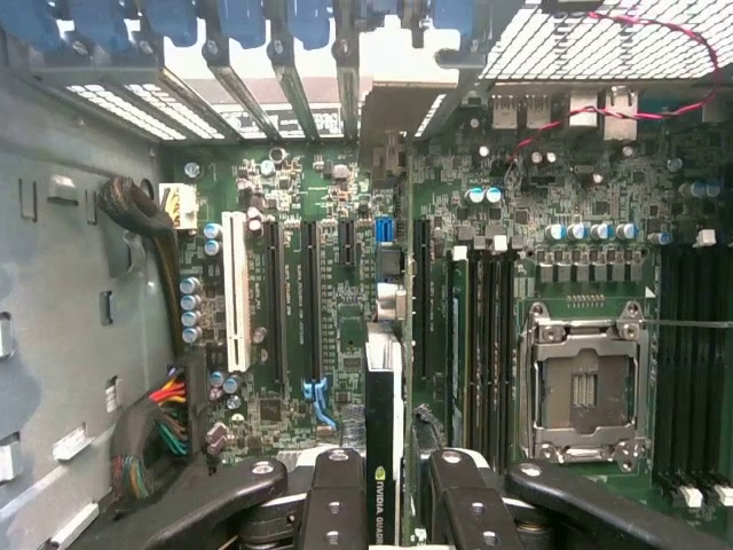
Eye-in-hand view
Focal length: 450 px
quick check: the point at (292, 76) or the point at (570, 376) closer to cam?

The point at (292, 76)

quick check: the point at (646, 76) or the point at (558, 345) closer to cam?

The point at (646, 76)

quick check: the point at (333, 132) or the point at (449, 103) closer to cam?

The point at (449, 103)

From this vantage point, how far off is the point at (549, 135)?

0.243 m

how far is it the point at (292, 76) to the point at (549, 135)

0.154 m

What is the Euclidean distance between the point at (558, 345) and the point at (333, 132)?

0.170 m

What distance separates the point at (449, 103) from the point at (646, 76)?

0.106 m

